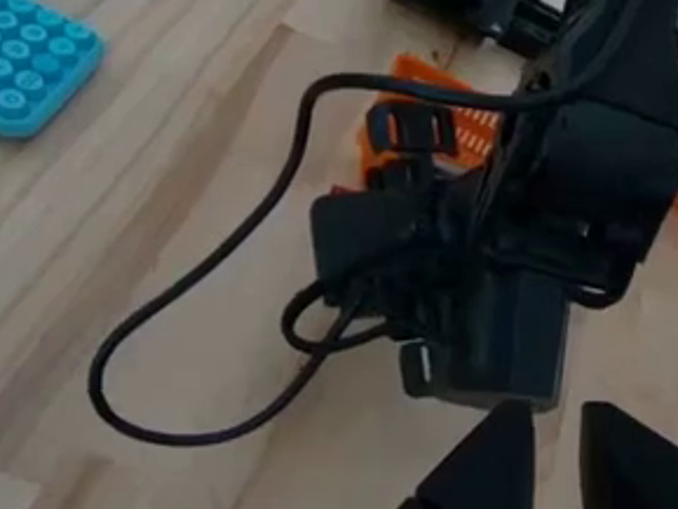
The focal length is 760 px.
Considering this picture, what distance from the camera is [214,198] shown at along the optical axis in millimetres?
566

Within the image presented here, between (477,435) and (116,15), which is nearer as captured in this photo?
(477,435)

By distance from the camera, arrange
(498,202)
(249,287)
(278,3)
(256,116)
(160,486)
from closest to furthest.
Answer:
(498,202), (160,486), (249,287), (256,116), (278,3)

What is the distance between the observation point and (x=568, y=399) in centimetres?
54.1

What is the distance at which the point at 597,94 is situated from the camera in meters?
0.32

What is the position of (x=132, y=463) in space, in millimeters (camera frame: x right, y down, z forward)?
(-113, 118, 449)

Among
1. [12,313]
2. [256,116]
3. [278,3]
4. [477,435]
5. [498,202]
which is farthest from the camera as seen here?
[278,3]

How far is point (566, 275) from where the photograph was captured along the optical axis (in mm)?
345

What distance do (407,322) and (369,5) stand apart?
1.326ft

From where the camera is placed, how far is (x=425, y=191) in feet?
1.43

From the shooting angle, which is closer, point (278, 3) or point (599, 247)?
point (599, 247)

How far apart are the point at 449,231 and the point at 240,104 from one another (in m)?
0.27

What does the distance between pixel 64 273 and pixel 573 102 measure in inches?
13.15

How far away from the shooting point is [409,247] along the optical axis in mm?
416

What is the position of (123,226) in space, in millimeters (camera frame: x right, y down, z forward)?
(-136, -17, 535)

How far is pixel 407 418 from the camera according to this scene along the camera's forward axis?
0.50 m

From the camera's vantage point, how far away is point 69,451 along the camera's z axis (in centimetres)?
44.5

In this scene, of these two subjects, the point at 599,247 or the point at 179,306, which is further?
the point at 179,306

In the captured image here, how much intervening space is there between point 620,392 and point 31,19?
0.50 m

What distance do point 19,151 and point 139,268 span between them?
0.369 ft

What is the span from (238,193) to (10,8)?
0.19 meters

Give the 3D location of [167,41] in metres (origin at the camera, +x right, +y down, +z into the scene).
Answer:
(-0.127, -0.164, 0.640)

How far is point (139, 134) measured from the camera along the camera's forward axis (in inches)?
22.89
